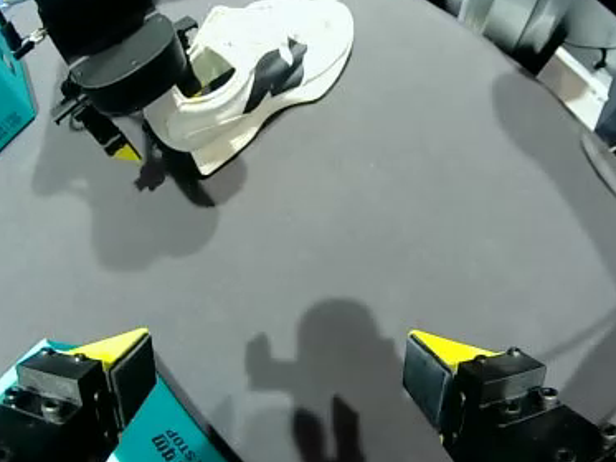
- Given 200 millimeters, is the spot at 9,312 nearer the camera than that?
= No
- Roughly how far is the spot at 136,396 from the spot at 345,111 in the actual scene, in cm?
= 36.1
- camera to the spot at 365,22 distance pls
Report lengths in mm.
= 438
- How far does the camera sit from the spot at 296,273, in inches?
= 12.6
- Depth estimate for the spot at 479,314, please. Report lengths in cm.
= 30.3
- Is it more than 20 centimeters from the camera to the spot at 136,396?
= No
